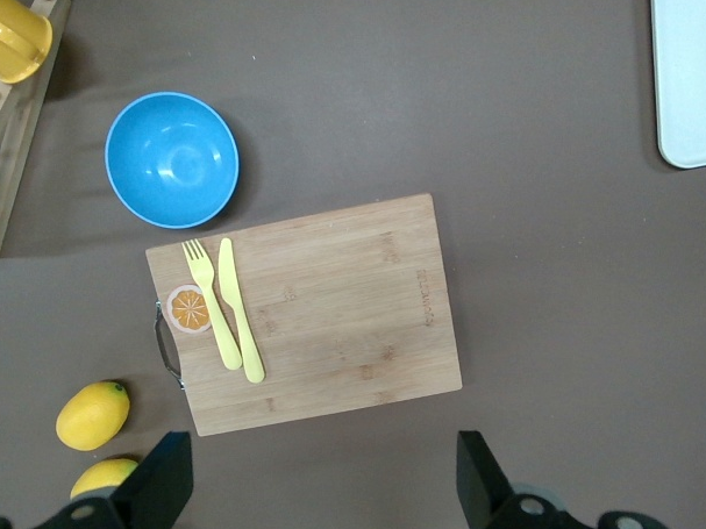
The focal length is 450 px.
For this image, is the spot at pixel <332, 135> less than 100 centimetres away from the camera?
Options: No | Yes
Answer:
Yes
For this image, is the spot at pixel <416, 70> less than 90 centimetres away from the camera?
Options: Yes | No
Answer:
Yes
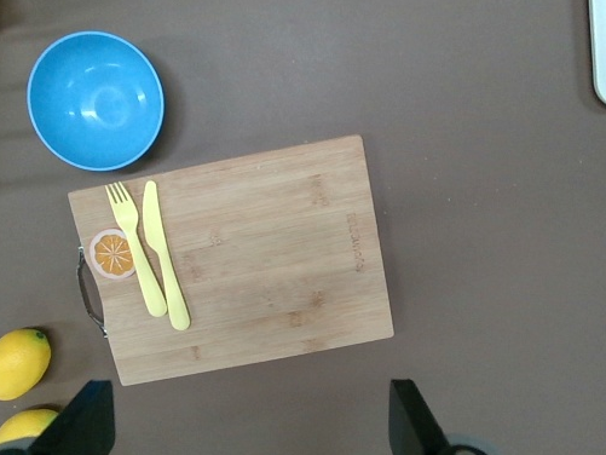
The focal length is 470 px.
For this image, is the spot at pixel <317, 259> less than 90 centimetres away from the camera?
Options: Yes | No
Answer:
Yes
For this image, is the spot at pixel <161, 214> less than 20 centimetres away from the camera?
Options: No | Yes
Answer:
No
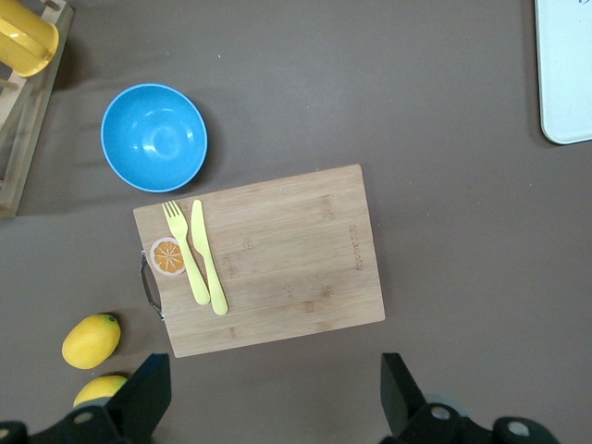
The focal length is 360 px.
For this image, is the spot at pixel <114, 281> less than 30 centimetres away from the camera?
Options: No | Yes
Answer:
No
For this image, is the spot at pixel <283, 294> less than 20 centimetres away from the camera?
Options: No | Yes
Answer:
No
